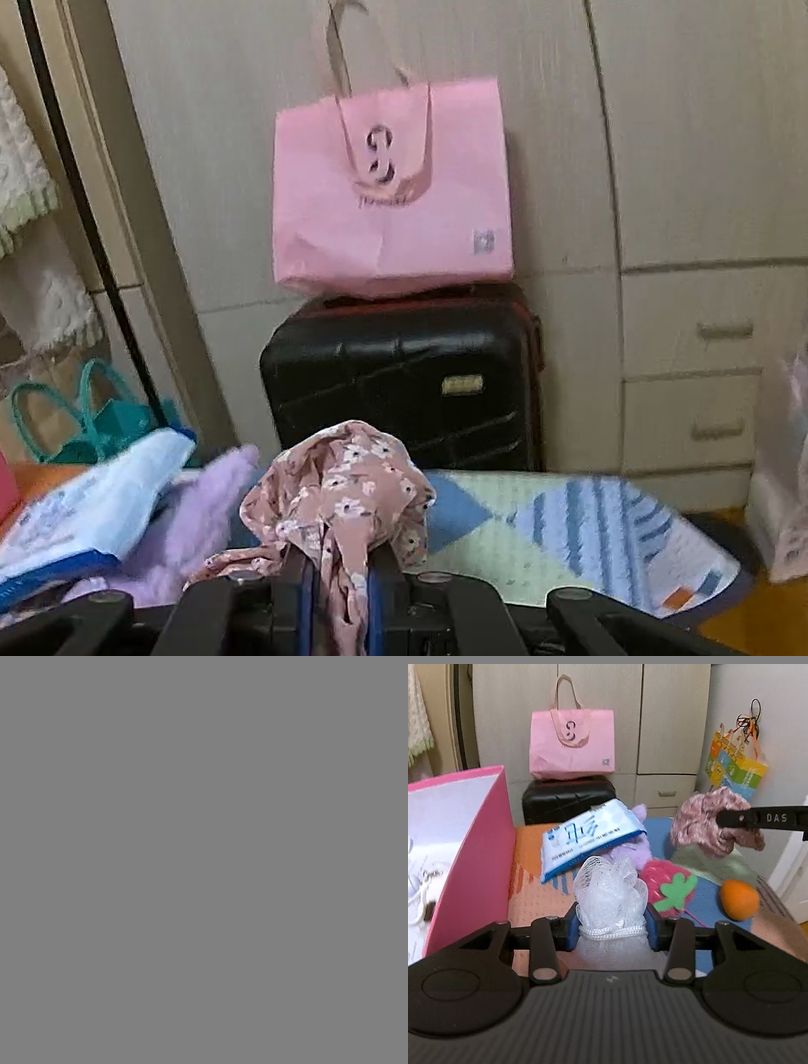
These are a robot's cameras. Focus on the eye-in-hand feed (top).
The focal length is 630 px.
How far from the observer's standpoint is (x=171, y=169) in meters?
0.955

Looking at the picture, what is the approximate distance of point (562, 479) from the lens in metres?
0.289

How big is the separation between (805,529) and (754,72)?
70.9cm

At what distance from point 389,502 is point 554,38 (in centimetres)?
82.3

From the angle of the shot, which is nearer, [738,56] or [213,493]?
[213,493]

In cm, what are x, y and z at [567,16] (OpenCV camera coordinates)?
(23.0, -43.1, 78.0)

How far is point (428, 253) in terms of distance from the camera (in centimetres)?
78.7

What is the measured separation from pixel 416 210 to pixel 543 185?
216 millimetres

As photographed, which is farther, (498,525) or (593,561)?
(498,525)

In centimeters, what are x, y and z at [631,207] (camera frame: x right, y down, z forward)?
(33.3, -18.2, 87.8)

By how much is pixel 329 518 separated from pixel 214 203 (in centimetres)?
92.1

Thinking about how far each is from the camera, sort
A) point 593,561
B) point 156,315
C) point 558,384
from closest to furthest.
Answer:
point 593,561
point 558,384
point 156,315

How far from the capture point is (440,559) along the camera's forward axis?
247 mm

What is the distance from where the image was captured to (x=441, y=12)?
804 mm

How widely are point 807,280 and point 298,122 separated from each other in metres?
0.808

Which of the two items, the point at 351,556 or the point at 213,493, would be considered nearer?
the point at 351,556

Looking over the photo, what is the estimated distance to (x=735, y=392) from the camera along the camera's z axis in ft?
3.171

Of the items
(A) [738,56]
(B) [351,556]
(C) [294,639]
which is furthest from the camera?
(A) [738,56]

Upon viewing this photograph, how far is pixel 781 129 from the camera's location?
0.784 meters

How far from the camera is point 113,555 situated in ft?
0.644

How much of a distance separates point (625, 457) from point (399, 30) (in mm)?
782

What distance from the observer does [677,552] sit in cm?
31.1

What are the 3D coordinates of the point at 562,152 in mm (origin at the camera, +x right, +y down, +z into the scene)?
(227, -252, 861)
